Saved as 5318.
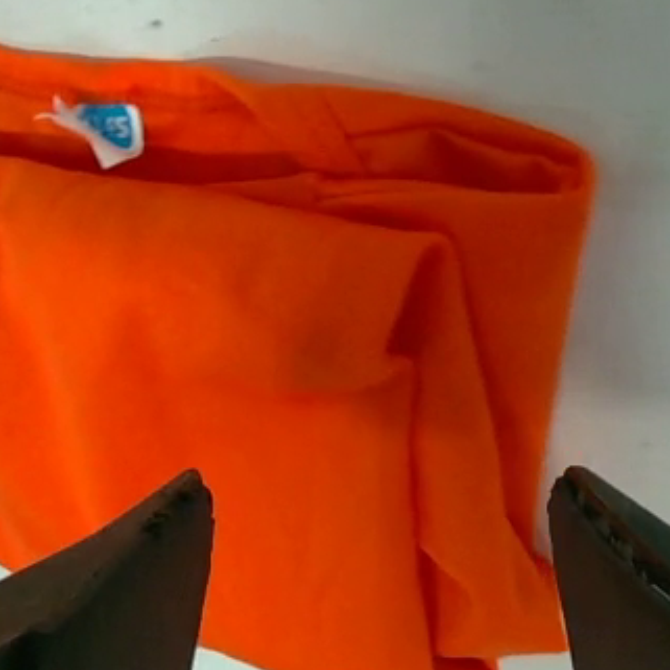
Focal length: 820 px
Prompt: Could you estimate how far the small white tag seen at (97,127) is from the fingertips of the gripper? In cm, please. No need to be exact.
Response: 13

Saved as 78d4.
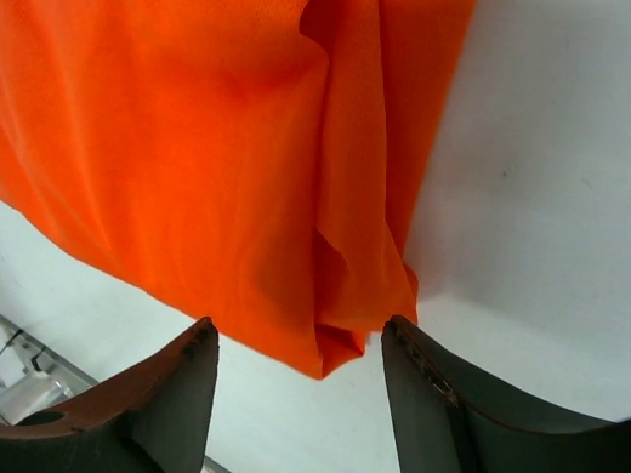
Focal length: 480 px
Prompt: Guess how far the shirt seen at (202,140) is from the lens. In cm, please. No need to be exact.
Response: 16

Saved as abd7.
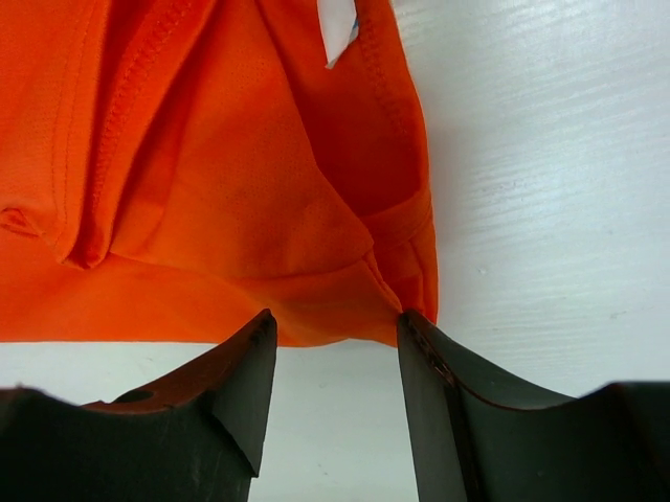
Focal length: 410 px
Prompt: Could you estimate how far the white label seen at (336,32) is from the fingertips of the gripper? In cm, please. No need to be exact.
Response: 9

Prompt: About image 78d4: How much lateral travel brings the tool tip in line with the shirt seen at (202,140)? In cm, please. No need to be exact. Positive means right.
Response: -3

